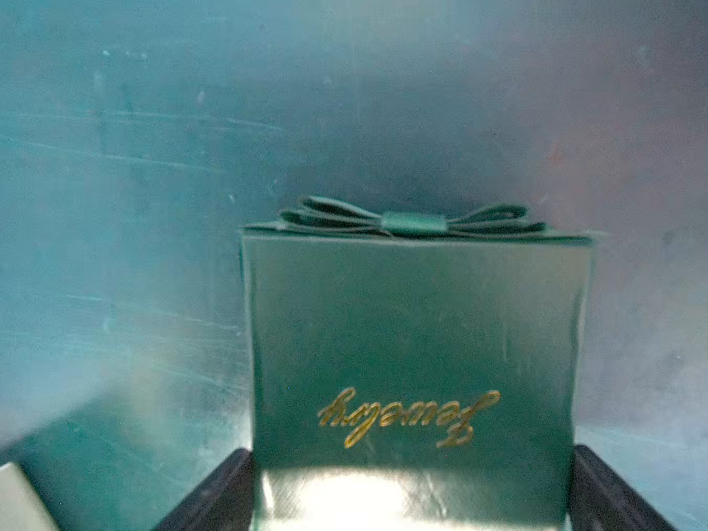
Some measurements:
(1) What is the depth value of the green lid at column 410, row 356, in cm?
Solution: 8.1cm
(2) Before approaching the green lid at column 410, row 356, how far must I move horizontally and vertically to be lined up, in cm?
Solution: right 0.2cm, up 3.7cm
